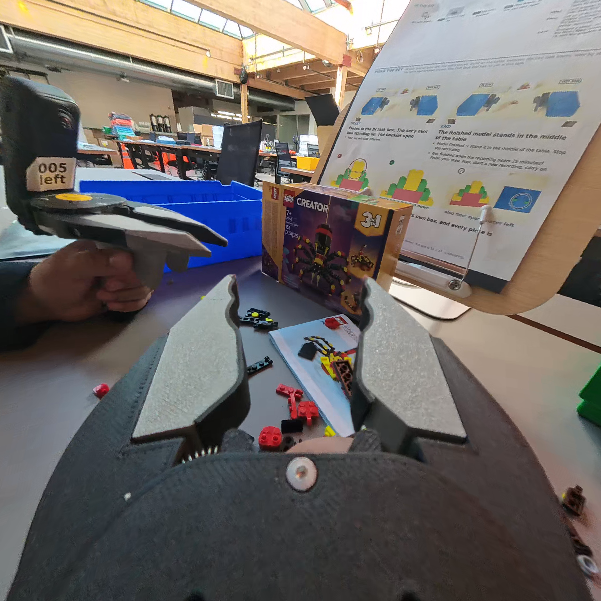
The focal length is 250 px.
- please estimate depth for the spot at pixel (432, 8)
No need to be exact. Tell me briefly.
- In camera coordinates, the spot at pixel (432, 8) has a depth of 36cm.
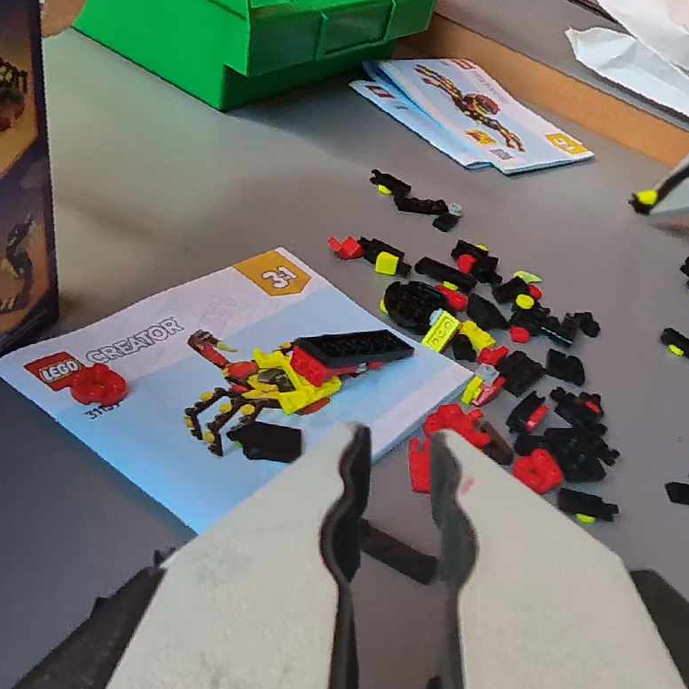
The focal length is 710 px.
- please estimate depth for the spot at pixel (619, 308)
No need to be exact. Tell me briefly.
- In camera coordinates, the spot at pixel (619, 308) has a depth of 37cm.
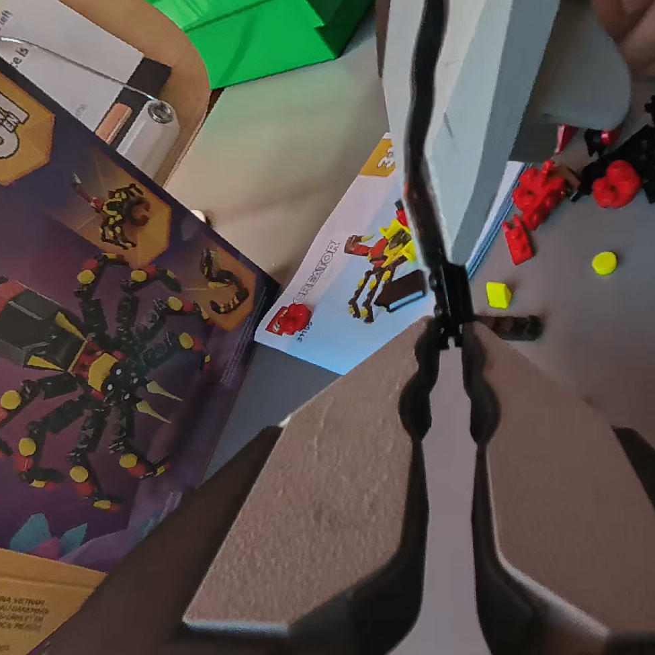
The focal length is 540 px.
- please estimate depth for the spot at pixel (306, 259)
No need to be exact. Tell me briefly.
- In camera coordinates, the spot at pixel (306, 259) has a depth of 29cm.
